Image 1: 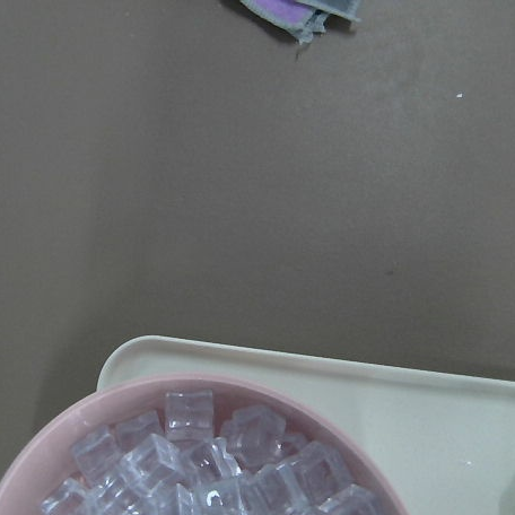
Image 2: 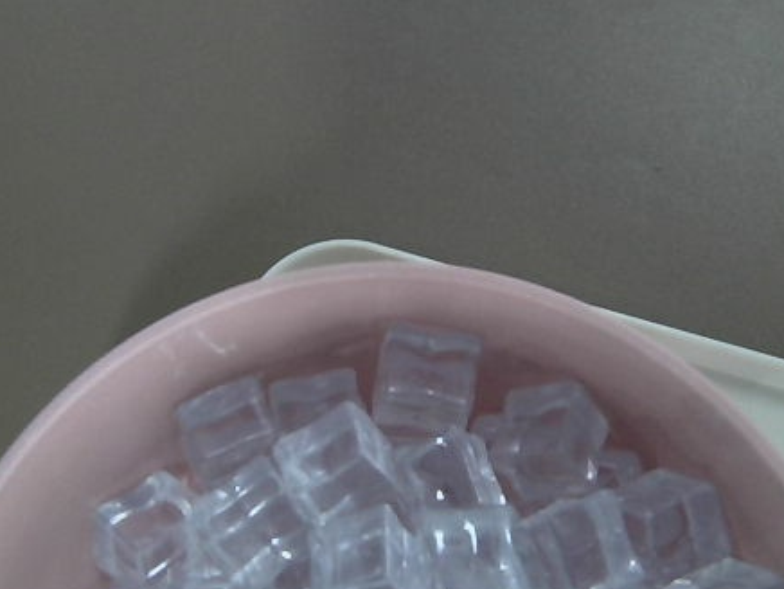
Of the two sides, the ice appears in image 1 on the left.
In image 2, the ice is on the right.
